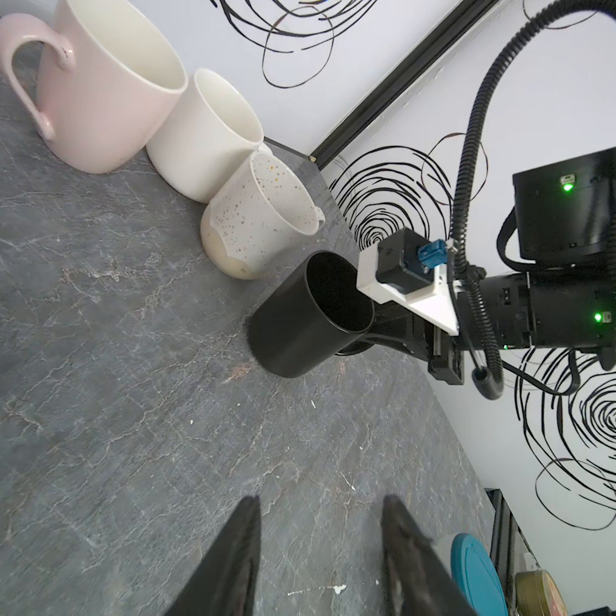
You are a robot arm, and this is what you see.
Q1. In the camera image, which side of the gripper is the white mug at (261, 214) on: left or right?
A1. Left

Q2. Is the black mug at (316, 313) out of reach for the gripper fingertips if they can only go 0.45 metres in a straight line?
A2. No

Q3. To reach the black mug at (316, 313), which vertical direction in the picture must the white mug at (261, 214) travel?
A3. Down

